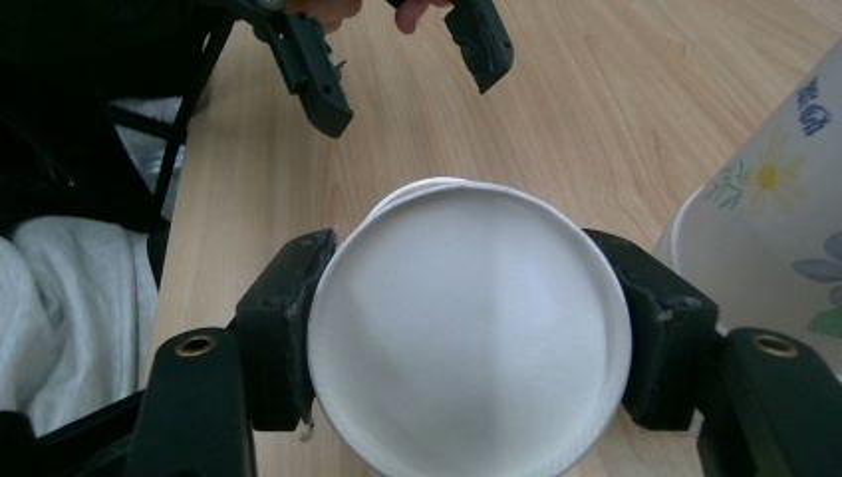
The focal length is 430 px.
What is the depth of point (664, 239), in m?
0.15
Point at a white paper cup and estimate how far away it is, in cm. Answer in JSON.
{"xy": [469, 346], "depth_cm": 7.4}
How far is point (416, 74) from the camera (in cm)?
36.5
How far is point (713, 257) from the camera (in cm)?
11.9
